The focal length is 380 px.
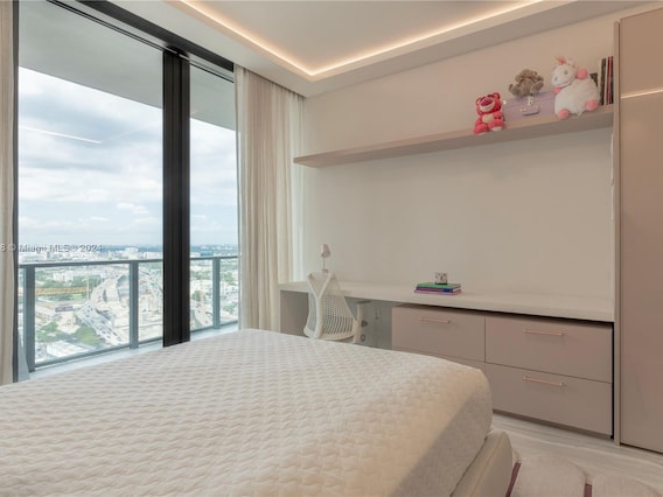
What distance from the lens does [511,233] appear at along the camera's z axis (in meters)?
2.88

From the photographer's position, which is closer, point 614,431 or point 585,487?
point 585,487

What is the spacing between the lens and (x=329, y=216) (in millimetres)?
3824

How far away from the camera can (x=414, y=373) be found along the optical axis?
1.37 m

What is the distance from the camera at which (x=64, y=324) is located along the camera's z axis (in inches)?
99.0

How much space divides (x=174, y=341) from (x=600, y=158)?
3.32 meters

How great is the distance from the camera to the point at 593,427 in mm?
2073

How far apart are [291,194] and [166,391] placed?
2786mm

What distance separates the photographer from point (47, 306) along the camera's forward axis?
2415 millimetres

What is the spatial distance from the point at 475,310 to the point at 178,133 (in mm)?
2567

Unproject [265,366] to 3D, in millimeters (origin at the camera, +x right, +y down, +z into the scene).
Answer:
(-259, 463, 1487)

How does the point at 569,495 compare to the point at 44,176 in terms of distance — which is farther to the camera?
the point at 44,176

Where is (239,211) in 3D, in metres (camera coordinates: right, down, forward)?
(-0.80, -0.32, 3.33)

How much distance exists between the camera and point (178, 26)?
103 inches

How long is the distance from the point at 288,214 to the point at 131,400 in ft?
9.01

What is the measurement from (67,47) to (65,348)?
1989 mm

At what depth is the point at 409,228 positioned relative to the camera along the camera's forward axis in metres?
3.34

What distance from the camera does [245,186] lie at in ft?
11.0

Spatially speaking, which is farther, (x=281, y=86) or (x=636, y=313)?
(x=281, y=86)

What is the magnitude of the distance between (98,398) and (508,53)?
3.27 meters

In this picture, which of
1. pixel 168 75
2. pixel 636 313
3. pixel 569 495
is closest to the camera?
pixel 569 495

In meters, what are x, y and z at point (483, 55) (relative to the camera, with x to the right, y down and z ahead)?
(1.17, -1.49, 2.96)

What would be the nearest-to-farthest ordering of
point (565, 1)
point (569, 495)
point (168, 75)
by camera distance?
point (569, 495), point (565, 1), point (168, 75)
